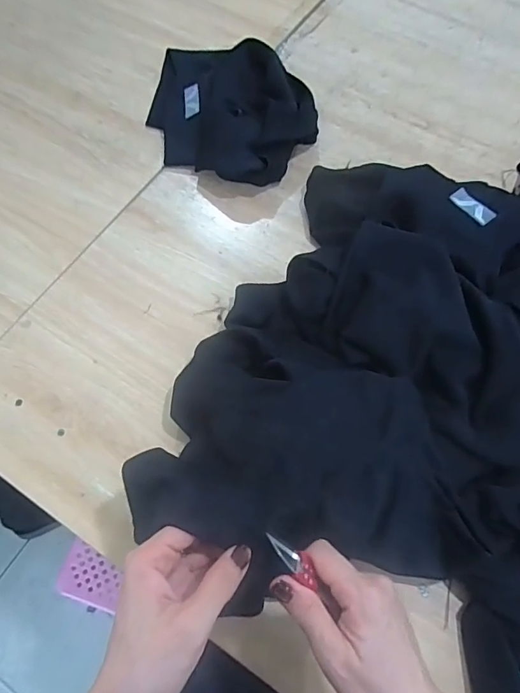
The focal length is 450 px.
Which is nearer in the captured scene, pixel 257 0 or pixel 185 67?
pixel 185 67

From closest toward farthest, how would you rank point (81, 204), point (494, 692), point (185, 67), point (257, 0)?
point (494, 692)
point (81, 204)
point (185, 67)
point (257, 0)

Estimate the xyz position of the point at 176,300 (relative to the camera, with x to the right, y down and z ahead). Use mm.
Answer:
(-108, -59, 583)

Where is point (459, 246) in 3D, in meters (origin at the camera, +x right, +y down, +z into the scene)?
(0.225, -0.113, 0.512)

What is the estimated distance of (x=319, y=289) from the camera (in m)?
0.51

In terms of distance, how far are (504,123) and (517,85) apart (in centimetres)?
9.0

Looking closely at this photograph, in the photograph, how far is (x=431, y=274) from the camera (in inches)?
19.38

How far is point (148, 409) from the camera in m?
0.53

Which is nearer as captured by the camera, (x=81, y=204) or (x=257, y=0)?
(x=81, y=204)

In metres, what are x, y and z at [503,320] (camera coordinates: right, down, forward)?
(0.256, -0.028, 0.476)

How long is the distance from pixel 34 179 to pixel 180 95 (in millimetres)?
256

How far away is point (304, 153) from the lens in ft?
2.23

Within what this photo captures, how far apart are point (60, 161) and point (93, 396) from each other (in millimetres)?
377

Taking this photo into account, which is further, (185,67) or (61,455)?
(185,67)

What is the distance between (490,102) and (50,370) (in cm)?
76.2

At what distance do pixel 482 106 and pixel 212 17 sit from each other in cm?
48.2

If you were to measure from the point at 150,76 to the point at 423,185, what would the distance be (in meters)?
0.49

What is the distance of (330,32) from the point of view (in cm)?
78.4

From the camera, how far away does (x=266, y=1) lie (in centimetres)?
81.4

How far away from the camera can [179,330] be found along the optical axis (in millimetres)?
569

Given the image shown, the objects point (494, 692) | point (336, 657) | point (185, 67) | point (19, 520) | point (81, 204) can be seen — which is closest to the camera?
point (336, 657)

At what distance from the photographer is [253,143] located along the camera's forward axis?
0.62 metres

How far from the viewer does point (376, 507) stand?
41.5cm
